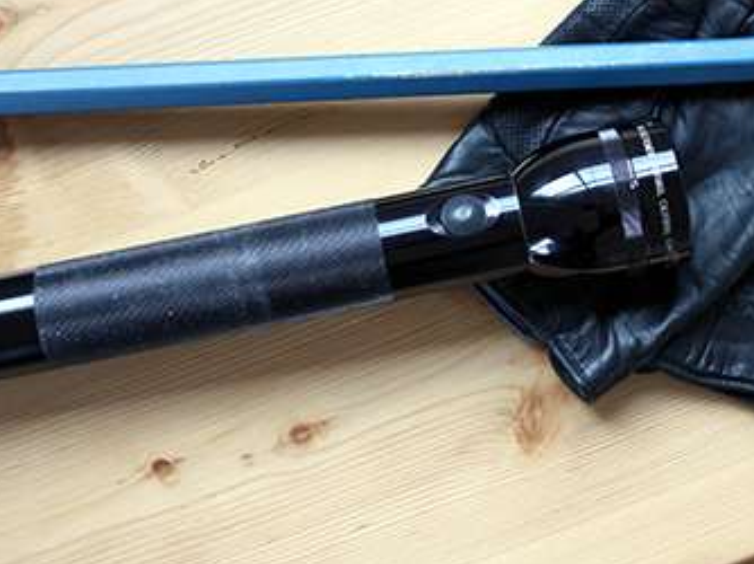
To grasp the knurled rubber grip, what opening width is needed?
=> 3.5 centimetres
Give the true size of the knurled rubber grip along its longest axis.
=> 12.6 centimetres
